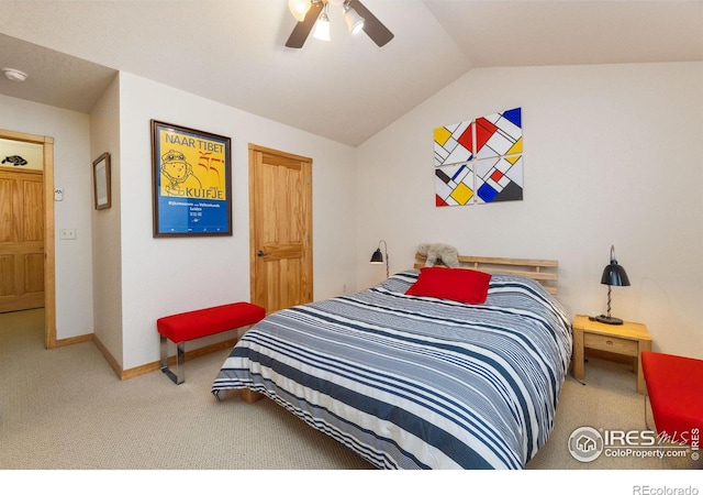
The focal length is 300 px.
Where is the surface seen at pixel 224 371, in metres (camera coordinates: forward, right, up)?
(1.98, -0.83, -0.81)

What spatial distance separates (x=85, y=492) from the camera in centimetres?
102

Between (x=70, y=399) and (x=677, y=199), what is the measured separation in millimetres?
4765

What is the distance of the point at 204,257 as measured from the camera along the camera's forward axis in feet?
9.59

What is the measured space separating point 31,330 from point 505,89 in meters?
6.02

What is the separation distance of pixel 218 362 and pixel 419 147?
324 centimetres

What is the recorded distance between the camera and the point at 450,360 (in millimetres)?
1362

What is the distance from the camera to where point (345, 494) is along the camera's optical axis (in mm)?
979

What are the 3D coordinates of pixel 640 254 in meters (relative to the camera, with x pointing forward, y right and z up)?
(2.50, 2.40, -0.06)

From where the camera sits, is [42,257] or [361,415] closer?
[361,415]

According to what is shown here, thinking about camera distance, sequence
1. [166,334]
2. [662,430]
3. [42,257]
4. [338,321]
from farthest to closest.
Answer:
1. [42,257]
2. [166,334]
3. [338,321]
4. [662,430]

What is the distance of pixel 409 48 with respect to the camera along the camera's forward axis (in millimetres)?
2760

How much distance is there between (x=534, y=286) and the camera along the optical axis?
263 centimetres

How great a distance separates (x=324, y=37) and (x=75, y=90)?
7.91 feet

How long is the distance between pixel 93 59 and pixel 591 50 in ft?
12.5

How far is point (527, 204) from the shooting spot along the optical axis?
3020 mm

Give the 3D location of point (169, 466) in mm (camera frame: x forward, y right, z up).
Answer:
(1509, -907, -1094)

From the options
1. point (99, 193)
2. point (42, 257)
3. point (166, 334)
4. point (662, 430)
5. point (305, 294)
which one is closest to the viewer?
point (662, 430)

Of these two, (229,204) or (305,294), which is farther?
(305,294)

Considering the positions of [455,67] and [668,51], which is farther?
[455,67]

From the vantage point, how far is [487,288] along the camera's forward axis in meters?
2.64

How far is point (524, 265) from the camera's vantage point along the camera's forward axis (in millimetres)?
3010

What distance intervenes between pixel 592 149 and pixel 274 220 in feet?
10.5
